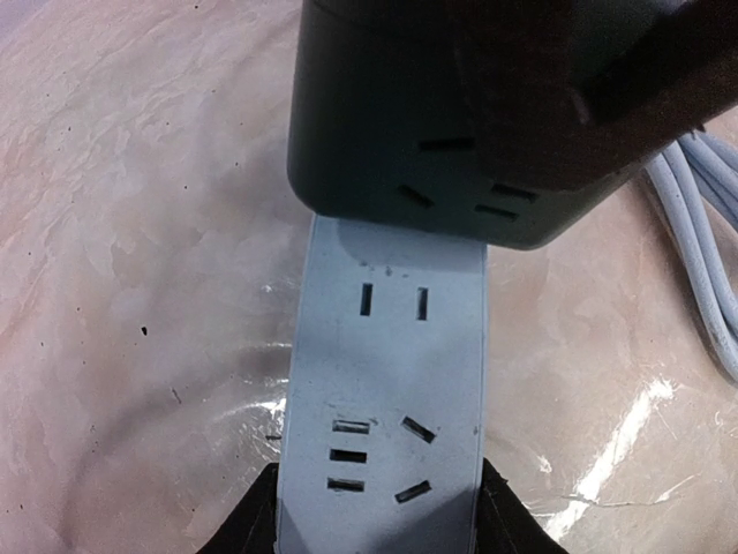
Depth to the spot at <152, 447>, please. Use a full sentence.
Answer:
From where the picture was taken, the spot at <152, 447> is about 4.2 inches away.
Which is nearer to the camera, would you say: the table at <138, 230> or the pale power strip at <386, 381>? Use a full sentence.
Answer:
Of the pale power strip at <386, 381> and the table at <138, 230>, the one nearer the lens is the pale power strip.
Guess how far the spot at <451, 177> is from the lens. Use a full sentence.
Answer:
The spot at <451, 177> appears at a camera distance of 2.6 inches.
